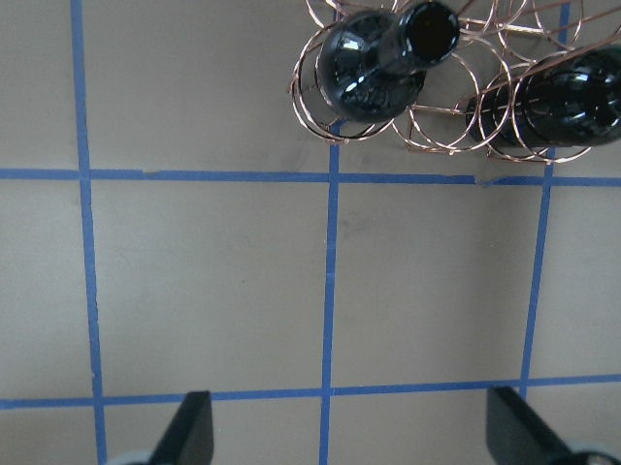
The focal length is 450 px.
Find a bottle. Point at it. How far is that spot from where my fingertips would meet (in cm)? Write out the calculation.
Where the fingertips would meet: at (346, 397), depth ≈ 16.0 cm
Bottle: at (375, 55), depth ≈ 25.8 cm
Forward = object depth − fingertip depth = 25.8 − 16.0 = 9.8 cm
Right of the fingertips ≈ 2.4 cm
Down from the fingertips ≈ -16.0 cm
Total distance = √(forward² + right² + down²) = √(9.8² + 2.4² + (-16.0)²) = 18.9 cm
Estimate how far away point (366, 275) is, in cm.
48.2
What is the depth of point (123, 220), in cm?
44.3
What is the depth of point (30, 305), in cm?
44.8
